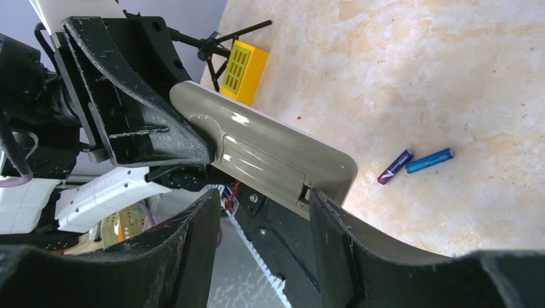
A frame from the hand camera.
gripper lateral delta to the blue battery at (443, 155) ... Right 16 centimeters.
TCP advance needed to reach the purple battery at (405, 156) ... 9 centimeters.
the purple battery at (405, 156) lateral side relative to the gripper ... Right.
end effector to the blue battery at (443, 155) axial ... 8 centimeters.
